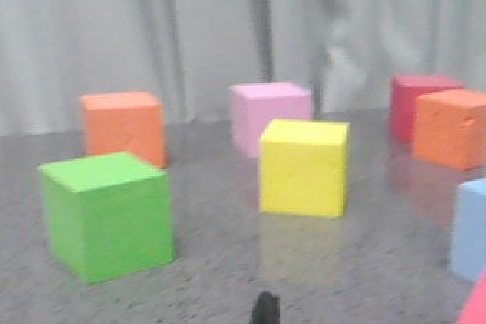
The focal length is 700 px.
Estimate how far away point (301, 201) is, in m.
0.533
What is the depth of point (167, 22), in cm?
75.8
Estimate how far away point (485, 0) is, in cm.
88.4
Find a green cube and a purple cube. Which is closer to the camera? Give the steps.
Green cube: pixel (108, 201), depth ≈ 41.6 cm
Purple cube: pixel (257, 103), depth ≈ 65.4 cm
Depths: 41.6 < 65.4
Closer to the camera: green cube
